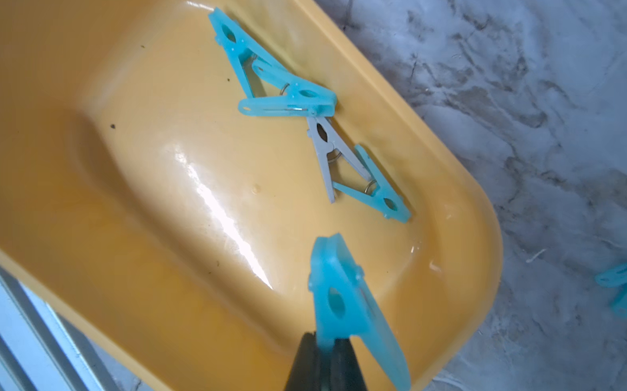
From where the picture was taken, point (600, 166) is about 7 in away.
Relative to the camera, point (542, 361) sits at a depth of 8 in.
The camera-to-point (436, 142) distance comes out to 5 in.
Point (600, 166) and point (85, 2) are 13 in apart.
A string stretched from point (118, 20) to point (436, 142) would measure 7 in.
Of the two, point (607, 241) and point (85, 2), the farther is point (607, 241).
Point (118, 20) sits 6 in from the camera.
